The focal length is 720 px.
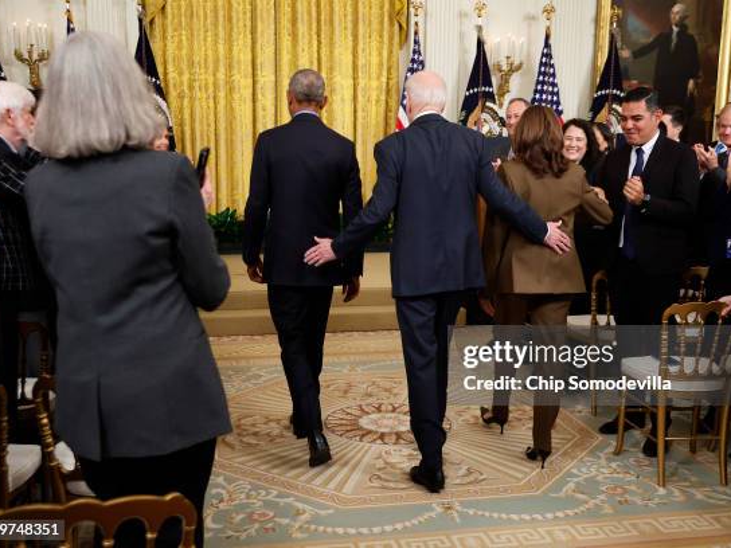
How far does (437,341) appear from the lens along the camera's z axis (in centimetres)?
364

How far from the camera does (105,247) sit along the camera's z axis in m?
1.76

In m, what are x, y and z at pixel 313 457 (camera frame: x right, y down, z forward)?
(-0.28, 1.00, 3.94)

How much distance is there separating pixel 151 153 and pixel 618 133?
28.4 feet

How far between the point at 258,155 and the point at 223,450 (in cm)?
171

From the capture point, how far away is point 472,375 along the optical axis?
225 inches

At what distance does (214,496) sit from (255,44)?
7.27 m

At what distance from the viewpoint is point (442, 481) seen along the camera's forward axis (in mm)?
3629

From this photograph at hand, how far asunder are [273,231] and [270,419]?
1.40m

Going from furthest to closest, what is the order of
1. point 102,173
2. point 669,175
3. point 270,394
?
point 270,394 → point 669,175 → point 102,173

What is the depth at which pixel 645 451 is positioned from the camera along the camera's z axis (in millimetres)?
4138

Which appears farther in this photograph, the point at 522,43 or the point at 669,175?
the point at 522,43

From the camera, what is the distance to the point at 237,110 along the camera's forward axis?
9637 mm

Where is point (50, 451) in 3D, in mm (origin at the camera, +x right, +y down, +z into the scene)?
(-929, 525, 2139)

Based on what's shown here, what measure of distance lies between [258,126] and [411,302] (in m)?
6.80

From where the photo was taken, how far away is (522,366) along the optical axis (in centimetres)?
545

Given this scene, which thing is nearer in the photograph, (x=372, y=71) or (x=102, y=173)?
(x=102, y=173)

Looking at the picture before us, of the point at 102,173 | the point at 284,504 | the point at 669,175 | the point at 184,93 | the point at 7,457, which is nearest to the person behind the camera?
the point at 102,173

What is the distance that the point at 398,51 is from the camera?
32.4 feet

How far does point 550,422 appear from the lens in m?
3.98

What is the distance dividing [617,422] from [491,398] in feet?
3.05

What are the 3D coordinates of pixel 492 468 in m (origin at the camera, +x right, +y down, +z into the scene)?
(0.70, 1.06, 3.94)

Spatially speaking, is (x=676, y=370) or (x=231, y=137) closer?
(x=676, y=370)
